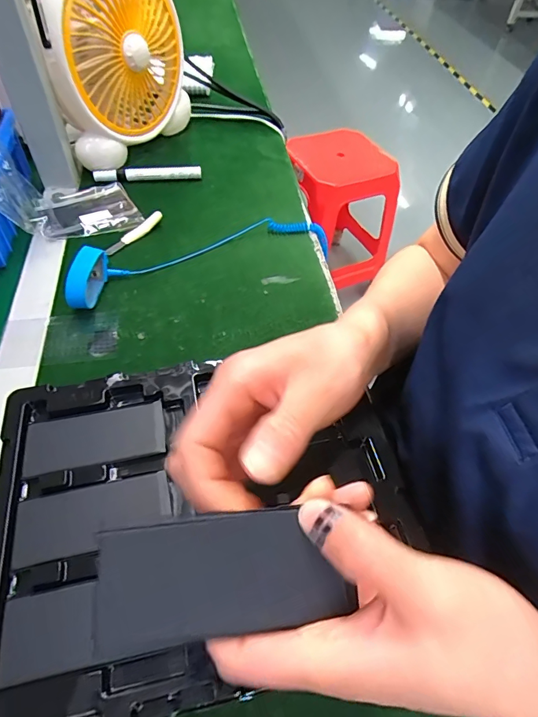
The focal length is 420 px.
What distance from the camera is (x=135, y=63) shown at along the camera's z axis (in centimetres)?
51.0

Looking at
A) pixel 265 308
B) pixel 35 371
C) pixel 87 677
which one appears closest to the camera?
pixel 87 677

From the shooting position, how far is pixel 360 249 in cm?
163.2

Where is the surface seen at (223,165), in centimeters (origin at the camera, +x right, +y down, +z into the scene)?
(-6.6, -27.8, 59.6)

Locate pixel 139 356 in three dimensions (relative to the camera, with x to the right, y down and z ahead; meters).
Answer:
(-0.123, -0.002, 0.392)

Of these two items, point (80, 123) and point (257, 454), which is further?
point (80, 123)

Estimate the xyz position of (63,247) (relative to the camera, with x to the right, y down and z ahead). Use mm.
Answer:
(-236, -128, 470)

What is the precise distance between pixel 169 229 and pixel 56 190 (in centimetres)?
16.4

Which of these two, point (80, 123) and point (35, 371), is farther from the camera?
point (80, 123)

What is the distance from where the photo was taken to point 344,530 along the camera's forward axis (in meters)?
0.159

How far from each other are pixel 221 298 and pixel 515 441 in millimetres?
312

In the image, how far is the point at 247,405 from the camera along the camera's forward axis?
0.202 m

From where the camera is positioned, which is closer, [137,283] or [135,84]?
[137,283]

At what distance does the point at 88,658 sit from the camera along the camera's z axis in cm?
23.1

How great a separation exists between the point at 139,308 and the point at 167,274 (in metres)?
0.057

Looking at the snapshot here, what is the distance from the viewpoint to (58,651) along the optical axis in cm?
23.2

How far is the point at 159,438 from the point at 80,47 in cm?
45.3

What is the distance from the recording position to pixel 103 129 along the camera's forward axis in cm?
53.0

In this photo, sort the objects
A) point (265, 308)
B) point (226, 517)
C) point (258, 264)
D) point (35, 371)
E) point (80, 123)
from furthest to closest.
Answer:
1. point (80, 123)
2. point (258, 264)
3. point (265, 308)
4. point (35, 371)
5. point (226, 517)

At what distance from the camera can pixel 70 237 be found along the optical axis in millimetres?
465

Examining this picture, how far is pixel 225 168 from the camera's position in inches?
23.30

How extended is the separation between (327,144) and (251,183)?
788 mm

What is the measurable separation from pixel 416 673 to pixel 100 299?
0.403 m
